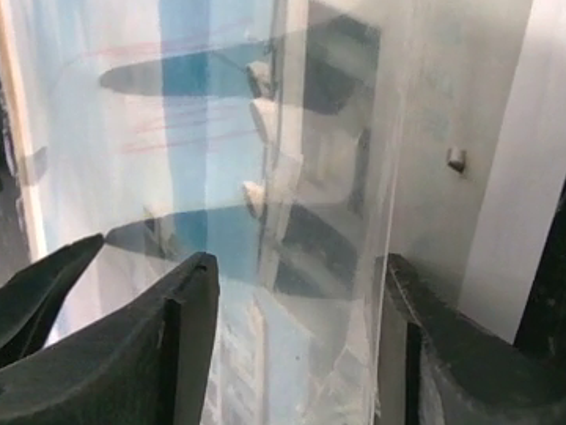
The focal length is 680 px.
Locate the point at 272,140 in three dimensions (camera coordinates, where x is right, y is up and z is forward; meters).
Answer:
(-0.002, 0.018, 0.176)

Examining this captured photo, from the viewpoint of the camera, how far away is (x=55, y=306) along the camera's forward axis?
29.0 centimetres

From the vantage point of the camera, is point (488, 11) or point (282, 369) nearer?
point (488, 11)

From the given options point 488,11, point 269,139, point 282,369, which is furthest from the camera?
point 282,369

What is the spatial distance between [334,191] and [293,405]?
8.0 centimetres

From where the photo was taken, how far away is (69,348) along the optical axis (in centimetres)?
9.3

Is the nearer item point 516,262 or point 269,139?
point 516,262

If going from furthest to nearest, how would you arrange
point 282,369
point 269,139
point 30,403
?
point 282,369 > point 269,139 > point 30,403

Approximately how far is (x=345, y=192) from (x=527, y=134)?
0.173 ft

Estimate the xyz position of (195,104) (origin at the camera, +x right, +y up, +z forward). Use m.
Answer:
(-0.026, 0.032, 0.204)

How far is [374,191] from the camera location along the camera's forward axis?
0.148 m

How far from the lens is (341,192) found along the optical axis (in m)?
0.158

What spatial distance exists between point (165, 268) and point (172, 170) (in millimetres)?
47

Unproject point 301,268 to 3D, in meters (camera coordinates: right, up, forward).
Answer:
(0.005, -0.015, 0.182)

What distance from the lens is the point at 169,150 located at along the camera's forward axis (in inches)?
9.02

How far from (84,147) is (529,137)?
0.741 feet

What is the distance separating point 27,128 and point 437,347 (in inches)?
12.53

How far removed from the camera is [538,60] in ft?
0.348

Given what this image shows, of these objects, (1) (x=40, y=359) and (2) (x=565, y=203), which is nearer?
(1) (x=40, y=359)

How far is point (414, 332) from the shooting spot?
0.313 ft

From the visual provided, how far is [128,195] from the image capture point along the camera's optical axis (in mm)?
274

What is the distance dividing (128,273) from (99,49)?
99 millimetres

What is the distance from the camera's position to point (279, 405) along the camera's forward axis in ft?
0.710
